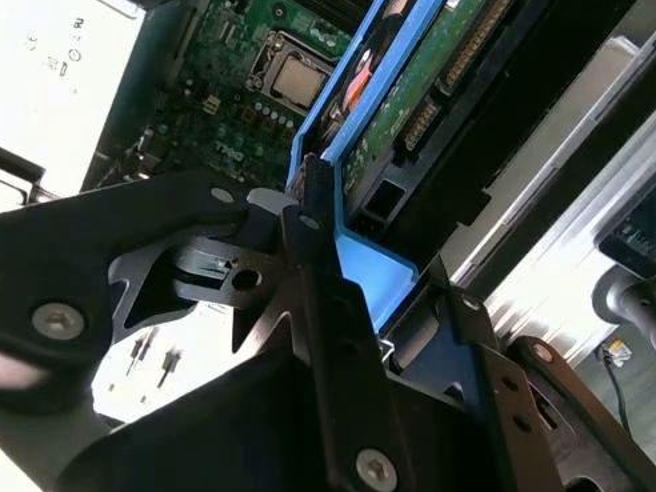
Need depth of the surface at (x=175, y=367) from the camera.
58.3 centimetres
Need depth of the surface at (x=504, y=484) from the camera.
7.2 centimetres
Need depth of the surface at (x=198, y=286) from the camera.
10.6 centimetres
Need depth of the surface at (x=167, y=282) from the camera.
10.4 centimetres
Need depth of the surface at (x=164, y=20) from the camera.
32.5 centimetres
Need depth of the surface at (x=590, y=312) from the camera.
56.4 centimetres
